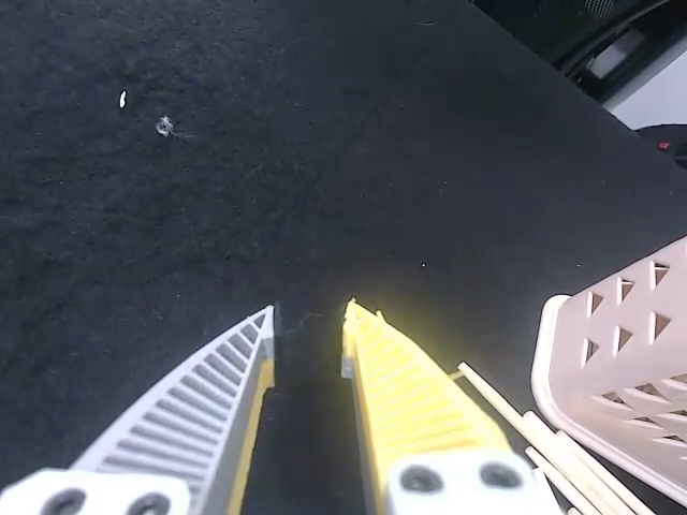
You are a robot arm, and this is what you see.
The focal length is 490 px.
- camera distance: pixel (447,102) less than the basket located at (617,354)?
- No
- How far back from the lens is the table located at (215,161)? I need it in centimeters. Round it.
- 21cm
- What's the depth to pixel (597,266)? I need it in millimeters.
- 275mm
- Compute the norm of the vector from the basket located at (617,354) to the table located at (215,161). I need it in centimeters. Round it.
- 18cm
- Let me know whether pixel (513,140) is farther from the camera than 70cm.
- No
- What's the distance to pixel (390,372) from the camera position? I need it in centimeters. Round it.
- 11cm
